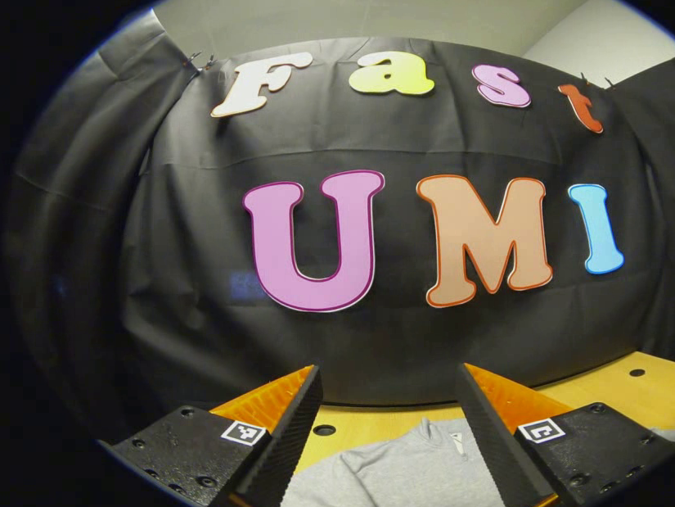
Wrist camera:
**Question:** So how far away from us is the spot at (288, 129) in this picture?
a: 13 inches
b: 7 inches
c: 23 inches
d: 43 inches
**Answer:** c

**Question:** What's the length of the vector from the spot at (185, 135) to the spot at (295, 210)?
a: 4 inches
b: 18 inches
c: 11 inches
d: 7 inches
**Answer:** b

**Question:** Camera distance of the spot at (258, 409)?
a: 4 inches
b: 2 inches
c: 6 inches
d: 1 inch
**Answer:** a

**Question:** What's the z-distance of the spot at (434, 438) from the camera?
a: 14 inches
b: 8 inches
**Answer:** a

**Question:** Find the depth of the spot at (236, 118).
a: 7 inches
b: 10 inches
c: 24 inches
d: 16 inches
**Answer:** c

